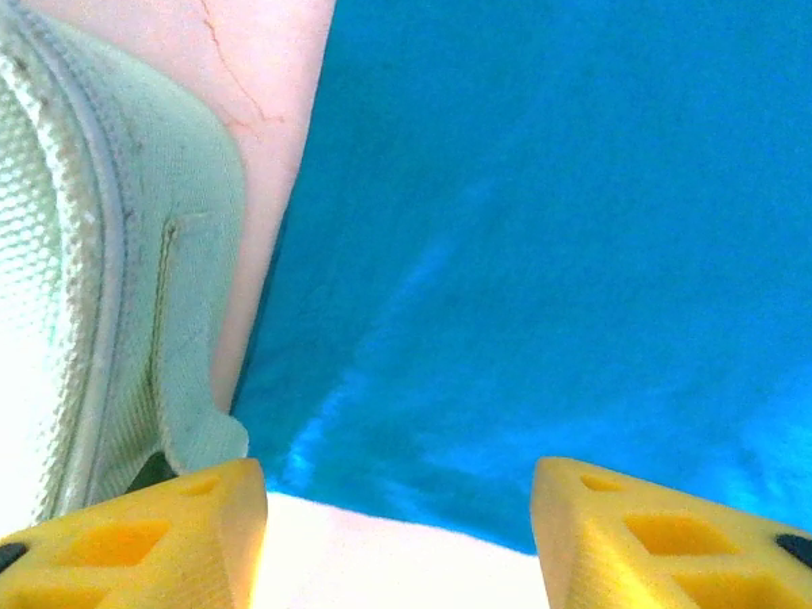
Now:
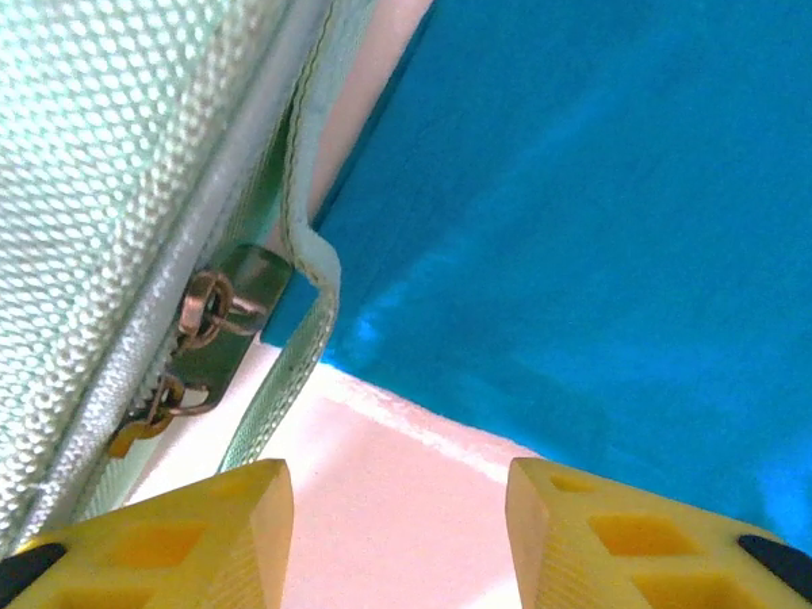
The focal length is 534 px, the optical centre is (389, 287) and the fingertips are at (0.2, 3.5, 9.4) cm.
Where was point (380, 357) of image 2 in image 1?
[315, 481]
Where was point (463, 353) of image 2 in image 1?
[384, 465]
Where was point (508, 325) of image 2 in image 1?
[415, 435]
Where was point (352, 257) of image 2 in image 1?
[272, 408]
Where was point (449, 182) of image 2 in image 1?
[336, 333]
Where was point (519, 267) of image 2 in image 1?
[411, 387]
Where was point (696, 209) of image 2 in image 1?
[547, 312]
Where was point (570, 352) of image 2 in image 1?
[474, 447]
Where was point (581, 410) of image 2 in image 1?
[497, 492]
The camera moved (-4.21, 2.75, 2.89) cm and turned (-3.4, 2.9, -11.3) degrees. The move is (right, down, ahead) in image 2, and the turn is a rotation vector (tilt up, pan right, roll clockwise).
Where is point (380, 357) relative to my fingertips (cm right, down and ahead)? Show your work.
Same point in image 1: (315, 481)
Lens distortion: small
With the camera's turn undone = (315, 481) rotated by (3.4, -2.9, 11.3) degrees = (256, 427)
Parallax in x = 256 - 380 = -124 px
Pixels from centre = 256 - 389 = -133 px
Depth = (focal length * move right - pixels from centre * move ahead) / parallax = (534 * (-4.21) - (-133) * 2.89) / (-124) = (-2248.14 - (-384.37)) / (-124) = -1863.77 / (-124) = 15.0 cm
Right of the camera = (x - centre x) * depth / focal length = (380 - 389) * 15.0 / 534 = -0.3 cm
Down from the camera = (y - centre y) * depth / focal length = (357 - 287) * 15.0 / 534 = 2.0 cm
Offset = (right, down, depth) - fingertips = (-0.3, 2.0, 15.0) - (0.2, 3.5, 9.4) = (-0.5, -1.5, 5.6) cm
Between the fingers? no
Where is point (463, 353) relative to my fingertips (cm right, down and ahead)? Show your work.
Same point in image 1: (384, 465)
Lens distortion: small
With the camera's turn undone = (384, 465) rotated by (3.4, -2.9, 11.3) degrees = (326, 424)
Parallax in x = 326 - 463 = -137 px
Pixels from centre = 326 - 389 = -63 px
Depth = (focal length * move right - pixels from centre * move ahead) / parallax = (534 * (-4.21) - (-63) * 2.89) / (-137) = (-2248.14 - (-182.07)) / (-137) = -2066.07 / (-137) = 15.1 cm
Right of the camera = (x - centre x) * depth / focal length = (463 - 389) * 15.1 / 534 = 2.1 cm
Down from the camera = (y - centre y) * depth / focal length = (353 - 287) * 15.1 / 534 = 1.9 cm
Offset = (right, down, depth) - fingertips = (2.1, 1.9, 15.1) - (0.2, 3.5, 9.4) = (1.9, -1.6, 5.7) cm
Between the fingers? no
